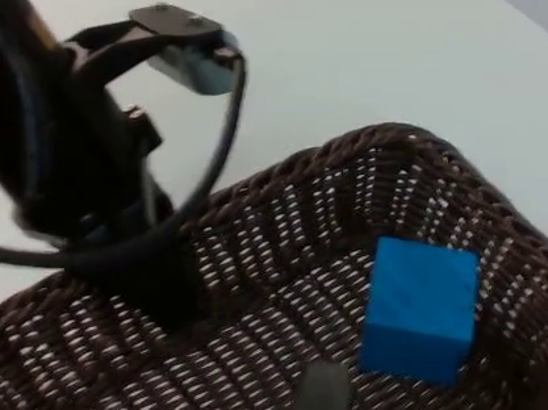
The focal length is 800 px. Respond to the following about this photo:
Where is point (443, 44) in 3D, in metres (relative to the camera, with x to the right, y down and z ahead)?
(0.158, -0.150, 0.738)

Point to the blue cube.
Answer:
(422, 310)

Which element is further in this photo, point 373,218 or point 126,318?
point 373,218

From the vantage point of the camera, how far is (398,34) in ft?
2.45

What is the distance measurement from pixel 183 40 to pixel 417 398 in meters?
0.26

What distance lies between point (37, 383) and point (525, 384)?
28.3cm

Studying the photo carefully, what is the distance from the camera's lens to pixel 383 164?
1.688ft

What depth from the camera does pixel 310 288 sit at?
0.53 meters

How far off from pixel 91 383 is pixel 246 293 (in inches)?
4.27

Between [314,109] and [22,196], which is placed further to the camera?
[314,109]

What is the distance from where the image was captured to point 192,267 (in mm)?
471

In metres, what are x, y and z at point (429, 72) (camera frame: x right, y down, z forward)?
(0.140, -0.119, 0.716)

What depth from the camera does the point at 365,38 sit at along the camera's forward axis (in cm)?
74.2

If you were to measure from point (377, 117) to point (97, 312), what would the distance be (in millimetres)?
324

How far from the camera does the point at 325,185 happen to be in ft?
1.65

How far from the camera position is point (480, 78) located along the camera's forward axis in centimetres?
71.1

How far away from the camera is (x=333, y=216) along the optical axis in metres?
0.53

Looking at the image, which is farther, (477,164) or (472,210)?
(477,164)
